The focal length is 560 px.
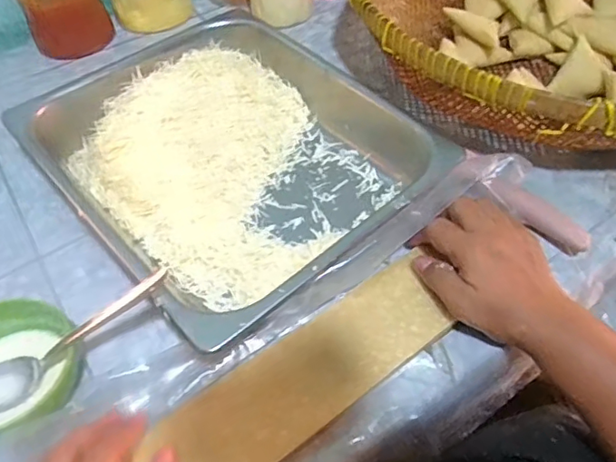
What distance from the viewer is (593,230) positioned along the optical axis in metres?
0.446

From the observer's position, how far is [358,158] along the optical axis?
524 millimetres

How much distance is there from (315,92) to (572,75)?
268mm

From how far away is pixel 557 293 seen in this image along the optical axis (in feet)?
1.253

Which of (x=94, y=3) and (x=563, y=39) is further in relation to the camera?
(x=94, y=3)

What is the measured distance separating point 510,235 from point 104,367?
1.025 ft

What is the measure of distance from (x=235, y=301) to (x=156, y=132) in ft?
0.562

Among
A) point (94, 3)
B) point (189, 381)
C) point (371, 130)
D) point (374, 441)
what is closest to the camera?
point (374, 441)

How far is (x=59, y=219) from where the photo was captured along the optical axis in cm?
51.9

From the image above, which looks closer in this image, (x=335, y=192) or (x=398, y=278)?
(x=398, y=278)

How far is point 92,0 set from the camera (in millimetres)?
663

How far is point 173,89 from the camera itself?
1.755ft

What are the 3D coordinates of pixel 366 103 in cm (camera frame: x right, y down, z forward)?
(5.3, -11.4, 49.6)

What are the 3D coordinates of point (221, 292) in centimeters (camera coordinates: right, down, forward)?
(-6.6, 4.8, 44.7)

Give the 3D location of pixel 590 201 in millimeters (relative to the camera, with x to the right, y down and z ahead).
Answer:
(253, -26, 473)

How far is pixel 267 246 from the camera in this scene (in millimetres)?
470

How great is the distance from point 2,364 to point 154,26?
441 millimetres

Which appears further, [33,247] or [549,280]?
[33,247]

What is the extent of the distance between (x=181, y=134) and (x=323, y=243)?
0.552 feet

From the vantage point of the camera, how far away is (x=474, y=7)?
0.645 meters

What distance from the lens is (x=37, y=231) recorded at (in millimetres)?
513

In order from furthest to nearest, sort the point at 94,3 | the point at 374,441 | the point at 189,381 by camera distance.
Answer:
the point at 94,3, the point at 189,381, the point at 374,441

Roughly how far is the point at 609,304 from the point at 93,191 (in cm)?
117.5
